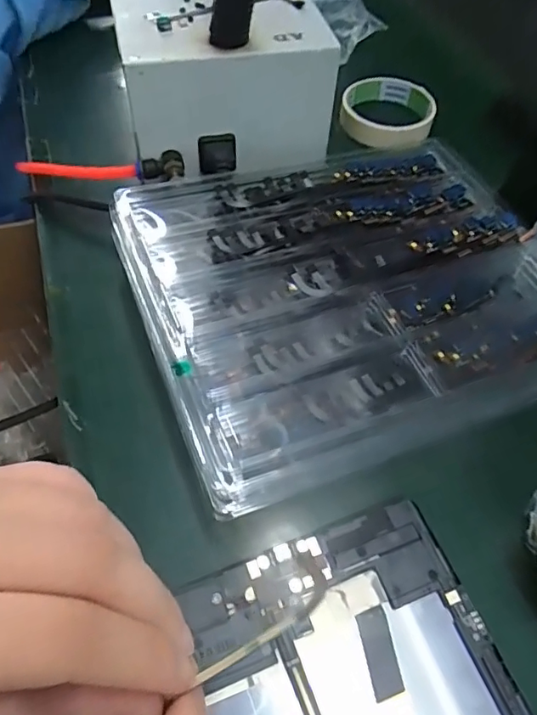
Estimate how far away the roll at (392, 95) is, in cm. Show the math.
Opposite edges: (339, 112), (437, 111)
Physical size ≈ 9.4 cm
Size in the image = sqrt((437 - 339)^2 + (112 - 111)^2) = 98 px
Focal length ≈ 520 px
Distance from the camera = focal length * physical size / size in the image = 520 * 9.4 / 98 = 49.9 cm
